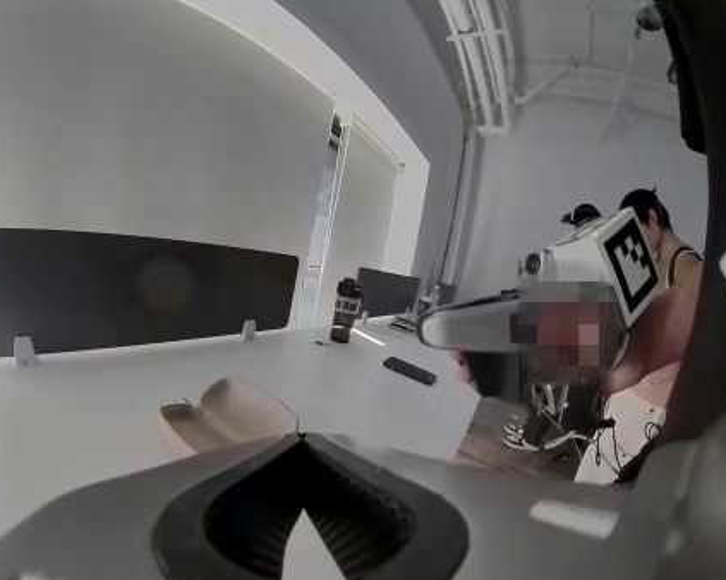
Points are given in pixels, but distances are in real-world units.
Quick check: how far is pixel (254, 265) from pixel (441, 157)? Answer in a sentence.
As the crow flies, pixel (254, 265) to pixel (441, 157) is 208.7 centimetres.

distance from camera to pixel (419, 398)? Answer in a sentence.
Pixel (419, 398) lies at roughly 59.5 centimetres from the camera.

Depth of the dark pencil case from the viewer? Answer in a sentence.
I'd need a view that shows the dark pencil case, and this one doesn't.

